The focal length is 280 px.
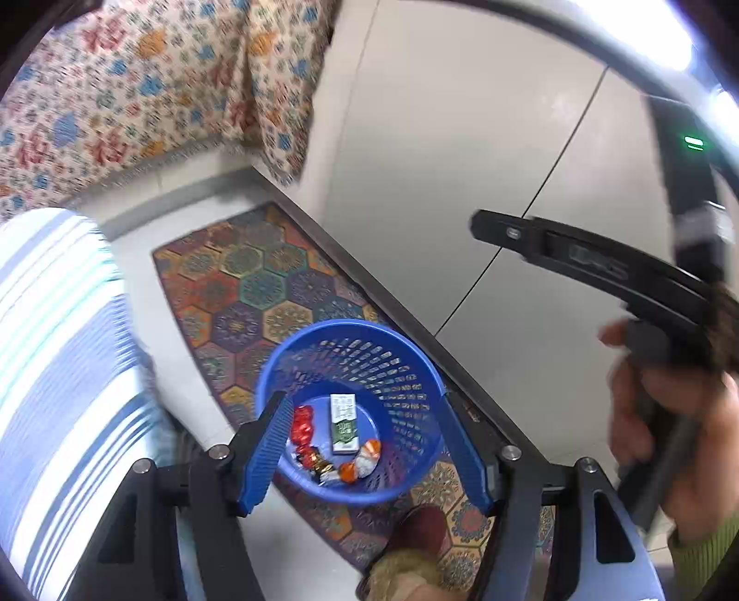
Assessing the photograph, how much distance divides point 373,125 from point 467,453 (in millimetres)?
562

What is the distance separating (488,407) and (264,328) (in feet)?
1.896

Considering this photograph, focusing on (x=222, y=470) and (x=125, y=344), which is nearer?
(x=222, y=470)

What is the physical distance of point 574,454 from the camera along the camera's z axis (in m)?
0.458

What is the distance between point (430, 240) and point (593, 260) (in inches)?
17.63

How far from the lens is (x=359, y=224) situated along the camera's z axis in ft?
2.080

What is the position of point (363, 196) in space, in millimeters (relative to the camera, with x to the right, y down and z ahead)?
(-1, -264, 579)

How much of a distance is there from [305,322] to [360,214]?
290mm

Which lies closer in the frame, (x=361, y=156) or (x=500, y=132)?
(x=500, y=132)

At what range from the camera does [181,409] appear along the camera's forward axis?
479 mm

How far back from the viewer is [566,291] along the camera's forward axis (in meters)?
0.364

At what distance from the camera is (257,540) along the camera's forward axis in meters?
0.379

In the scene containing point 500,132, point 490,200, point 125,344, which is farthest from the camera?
point 490,200

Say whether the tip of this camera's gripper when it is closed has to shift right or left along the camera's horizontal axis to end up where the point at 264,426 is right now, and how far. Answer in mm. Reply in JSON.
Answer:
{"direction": "left", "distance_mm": 33}

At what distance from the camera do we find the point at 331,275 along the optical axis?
0.788 meters

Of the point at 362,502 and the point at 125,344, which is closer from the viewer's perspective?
the point at 125,344

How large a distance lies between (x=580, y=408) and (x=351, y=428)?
480mm

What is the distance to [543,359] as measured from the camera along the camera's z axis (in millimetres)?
449

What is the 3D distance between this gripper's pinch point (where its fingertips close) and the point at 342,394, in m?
0.463

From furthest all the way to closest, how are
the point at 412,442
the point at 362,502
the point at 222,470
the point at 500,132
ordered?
1. the point at 412,442
2. the point at 500,132
3. the point at 362,502
4. the point at 222,470

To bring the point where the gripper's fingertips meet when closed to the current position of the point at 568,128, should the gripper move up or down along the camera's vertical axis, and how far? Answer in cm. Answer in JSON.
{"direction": "up", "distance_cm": 28.0}

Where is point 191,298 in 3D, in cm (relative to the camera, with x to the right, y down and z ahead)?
(-44.4, -4.5, 63.0)

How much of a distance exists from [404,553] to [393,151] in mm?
720

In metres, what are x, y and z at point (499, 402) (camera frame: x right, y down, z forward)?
(0.319, 0.201, 0.579)

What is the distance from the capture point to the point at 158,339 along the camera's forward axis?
1.784 ft

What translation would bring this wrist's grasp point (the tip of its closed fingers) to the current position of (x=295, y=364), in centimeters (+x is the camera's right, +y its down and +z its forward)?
(-10.6, 4.1, 29.2)

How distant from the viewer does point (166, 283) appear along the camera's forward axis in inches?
24.83
